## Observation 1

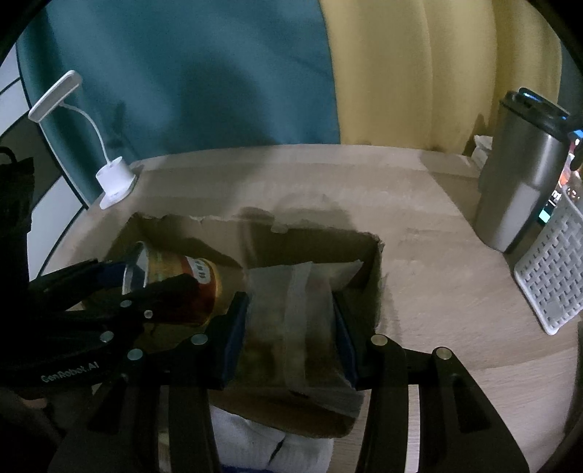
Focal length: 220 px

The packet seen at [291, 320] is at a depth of 0.097 m.
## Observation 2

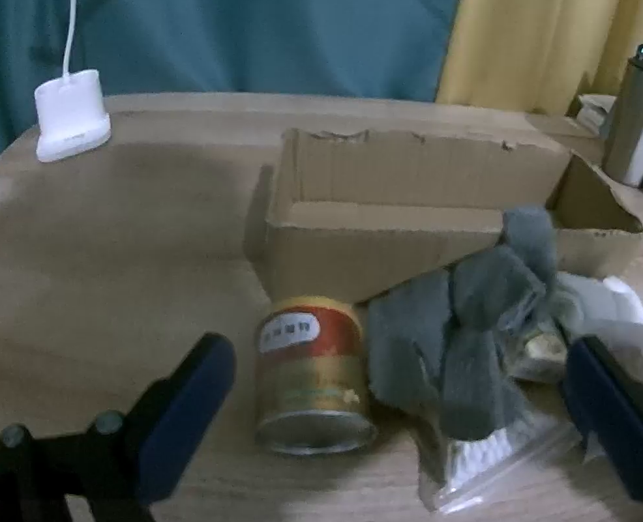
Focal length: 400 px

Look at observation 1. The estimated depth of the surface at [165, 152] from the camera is 0.484 m.
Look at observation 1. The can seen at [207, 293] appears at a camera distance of 0.141 m.
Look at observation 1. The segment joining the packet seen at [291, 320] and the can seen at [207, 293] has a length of 0.071 m.
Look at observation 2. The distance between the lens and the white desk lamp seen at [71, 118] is 0.386 m.
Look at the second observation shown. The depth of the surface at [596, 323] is 0.191 m.
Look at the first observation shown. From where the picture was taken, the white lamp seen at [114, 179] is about 0.384 m away.
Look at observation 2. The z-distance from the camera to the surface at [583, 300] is 0.204 m.
